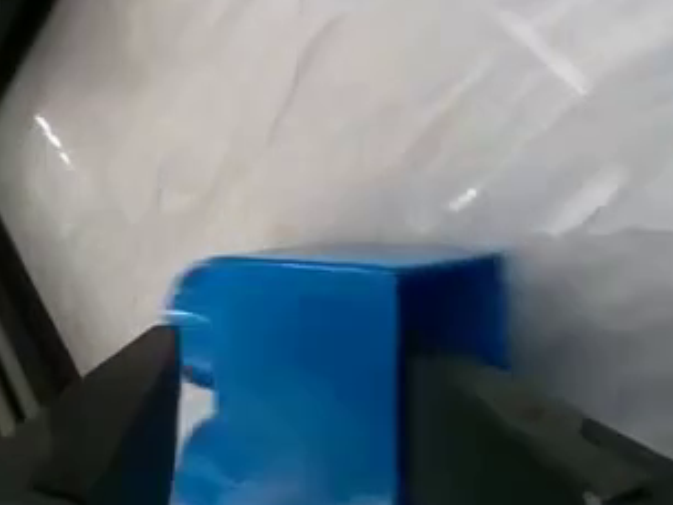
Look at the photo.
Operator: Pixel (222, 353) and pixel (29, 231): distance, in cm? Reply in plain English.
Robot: The direct distance between pixel (222, 353) and pixel (29, 231) works out to 12.1 centimetres.
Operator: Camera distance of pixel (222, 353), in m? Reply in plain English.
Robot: From where the picture was taken, pixel (222, 353) is about 0.115 metres away.
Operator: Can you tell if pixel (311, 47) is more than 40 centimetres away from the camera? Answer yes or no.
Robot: No.
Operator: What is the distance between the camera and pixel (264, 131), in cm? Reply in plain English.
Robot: Pixel (264, 131) lies at roughly 15.9 centimetres from the camera.
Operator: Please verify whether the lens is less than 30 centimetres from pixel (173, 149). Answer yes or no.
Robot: Yes.
